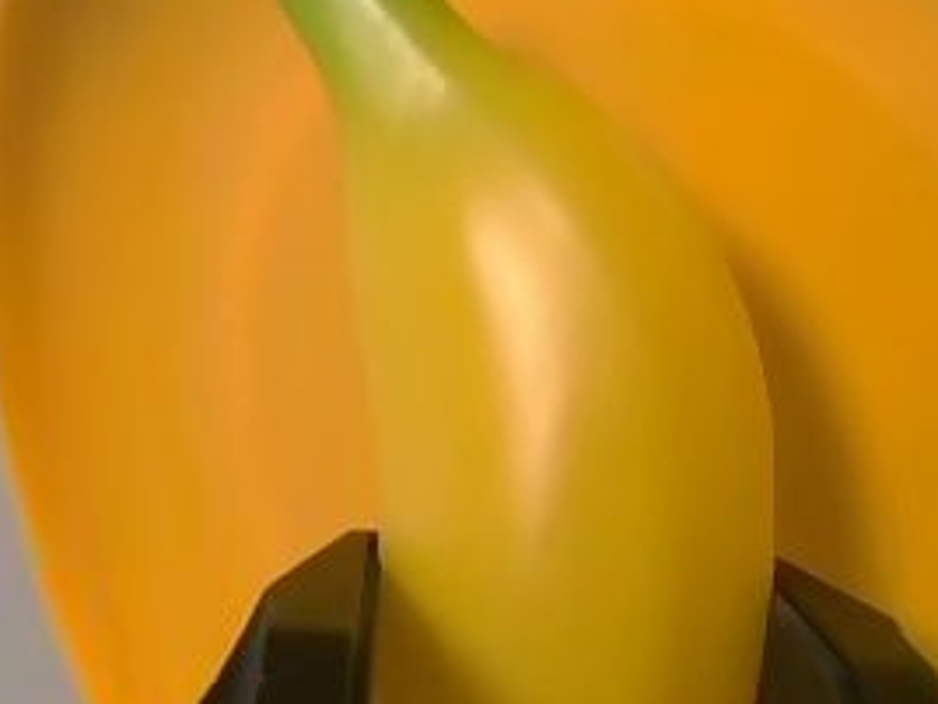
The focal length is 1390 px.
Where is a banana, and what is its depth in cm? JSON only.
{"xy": [558, 341], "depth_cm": 10.1}
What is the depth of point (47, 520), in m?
0.205
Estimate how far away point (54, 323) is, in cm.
19.2
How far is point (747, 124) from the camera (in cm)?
12.7
